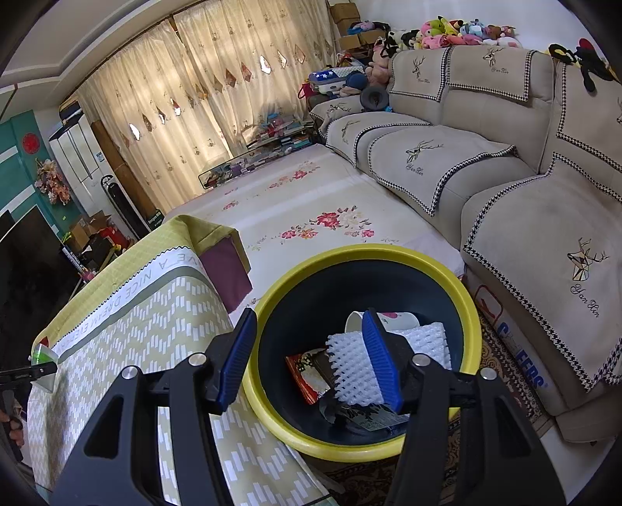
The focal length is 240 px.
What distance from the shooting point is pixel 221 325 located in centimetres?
25.0

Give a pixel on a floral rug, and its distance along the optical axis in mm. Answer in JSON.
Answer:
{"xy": [311, 217], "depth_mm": 1251}

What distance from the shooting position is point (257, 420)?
168mm

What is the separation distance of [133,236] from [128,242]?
0.103 metres

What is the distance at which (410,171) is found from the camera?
34.39 inches

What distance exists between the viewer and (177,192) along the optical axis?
8.139 feet

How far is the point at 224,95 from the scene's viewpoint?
81.62 inches

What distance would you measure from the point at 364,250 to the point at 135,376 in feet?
0.844

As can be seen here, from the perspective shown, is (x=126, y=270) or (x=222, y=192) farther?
(x=222, y=192)

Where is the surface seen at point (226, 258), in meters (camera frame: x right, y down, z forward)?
(-0.198, 0.009, 0.548)

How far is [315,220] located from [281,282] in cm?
97.6

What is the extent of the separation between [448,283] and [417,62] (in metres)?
1.734

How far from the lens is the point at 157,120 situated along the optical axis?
1953mm

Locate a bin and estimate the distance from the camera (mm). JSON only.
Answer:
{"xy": [311, 311], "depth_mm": 301}

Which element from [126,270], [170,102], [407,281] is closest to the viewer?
[407,281]

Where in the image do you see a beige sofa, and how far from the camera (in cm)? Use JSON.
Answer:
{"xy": [485, 187], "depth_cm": 62.3}

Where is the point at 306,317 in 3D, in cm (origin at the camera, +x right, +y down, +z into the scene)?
(-0.3, 8.0, 29.9)

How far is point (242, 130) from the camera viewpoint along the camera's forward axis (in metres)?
2.410

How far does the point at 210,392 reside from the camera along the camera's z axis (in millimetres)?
65

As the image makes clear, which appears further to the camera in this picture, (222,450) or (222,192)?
(222,192)
